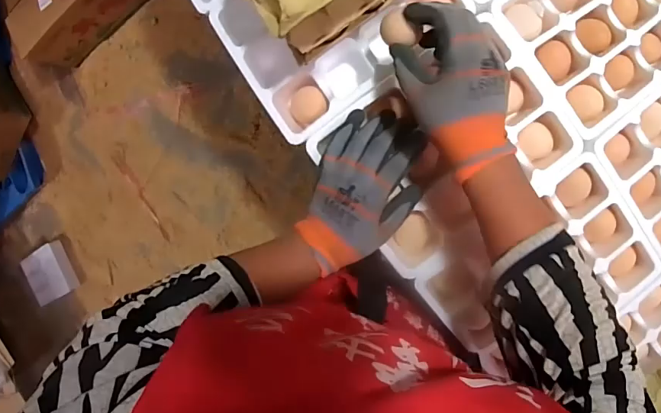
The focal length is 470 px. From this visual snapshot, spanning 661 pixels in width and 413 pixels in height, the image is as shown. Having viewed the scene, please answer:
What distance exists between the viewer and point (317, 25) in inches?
15.87

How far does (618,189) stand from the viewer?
1.429 feet

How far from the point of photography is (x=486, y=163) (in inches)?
13.84

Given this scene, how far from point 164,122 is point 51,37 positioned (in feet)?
1.510

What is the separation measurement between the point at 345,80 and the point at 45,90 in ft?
4.781

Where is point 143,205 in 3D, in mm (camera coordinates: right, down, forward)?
(-616, 15, 1453)

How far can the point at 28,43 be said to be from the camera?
112.1 cm

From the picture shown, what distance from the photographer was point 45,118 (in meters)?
1.451

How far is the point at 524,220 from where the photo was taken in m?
0.345

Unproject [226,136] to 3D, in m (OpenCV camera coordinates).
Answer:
(-0.316, -0.196, 1.372)

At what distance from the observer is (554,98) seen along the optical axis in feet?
1.435

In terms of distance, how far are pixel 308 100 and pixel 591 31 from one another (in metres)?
0.332

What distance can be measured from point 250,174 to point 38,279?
0.985 metres

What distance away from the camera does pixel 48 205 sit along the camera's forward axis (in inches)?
60.91

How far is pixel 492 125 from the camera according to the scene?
35.4cm

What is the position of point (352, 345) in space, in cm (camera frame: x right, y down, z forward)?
(1.1, 9.2, 30.3)
